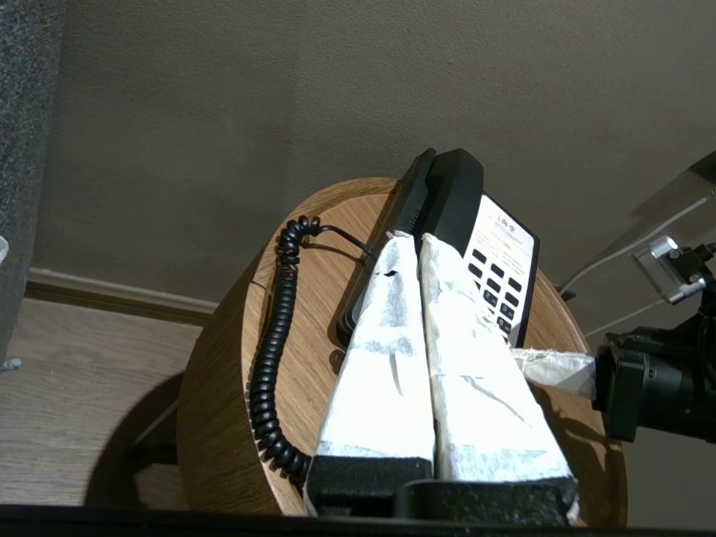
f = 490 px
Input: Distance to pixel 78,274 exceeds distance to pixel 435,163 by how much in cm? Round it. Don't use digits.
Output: thirty-five centimetres
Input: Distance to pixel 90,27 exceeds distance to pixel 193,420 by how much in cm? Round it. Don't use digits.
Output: eight centimetres
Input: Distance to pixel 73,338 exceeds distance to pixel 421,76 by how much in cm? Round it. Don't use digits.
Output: thirty centimetres
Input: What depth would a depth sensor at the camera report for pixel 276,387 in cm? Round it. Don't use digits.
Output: thirty-two centimetres
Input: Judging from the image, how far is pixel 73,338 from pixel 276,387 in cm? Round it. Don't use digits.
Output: sixty-five centimetres
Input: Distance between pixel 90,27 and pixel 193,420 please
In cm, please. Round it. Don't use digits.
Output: thirty-six centimetres
